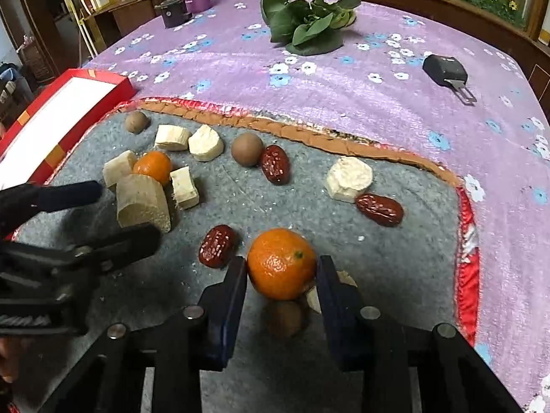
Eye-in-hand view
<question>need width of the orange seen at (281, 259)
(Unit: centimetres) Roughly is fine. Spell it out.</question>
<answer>three centimetres</answer>
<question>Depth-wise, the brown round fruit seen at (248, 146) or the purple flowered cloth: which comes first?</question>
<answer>the brown round fruit</answer>
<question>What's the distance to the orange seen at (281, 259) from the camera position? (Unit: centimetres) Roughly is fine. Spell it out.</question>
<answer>eleven centimetres</answer>
